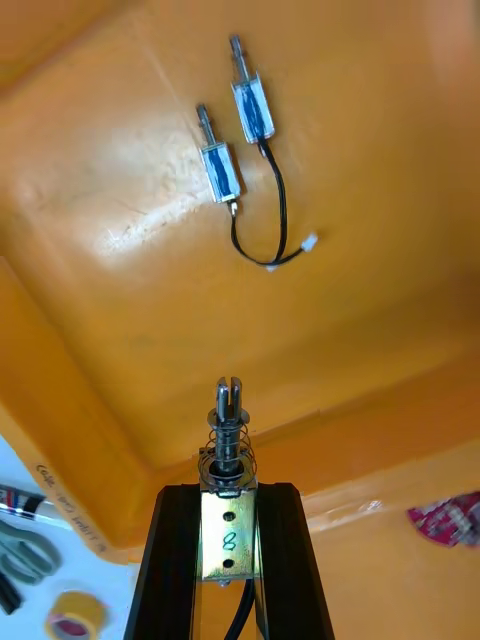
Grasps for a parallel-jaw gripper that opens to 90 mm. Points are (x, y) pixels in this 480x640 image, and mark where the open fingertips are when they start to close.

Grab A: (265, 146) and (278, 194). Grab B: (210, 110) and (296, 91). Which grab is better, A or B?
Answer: B

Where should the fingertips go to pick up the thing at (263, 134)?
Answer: [[248, 173], [295, 168]]

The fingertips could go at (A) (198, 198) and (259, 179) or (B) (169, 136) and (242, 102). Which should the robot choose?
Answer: A

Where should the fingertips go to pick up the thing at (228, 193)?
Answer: [[199, 185], [250, 170]]

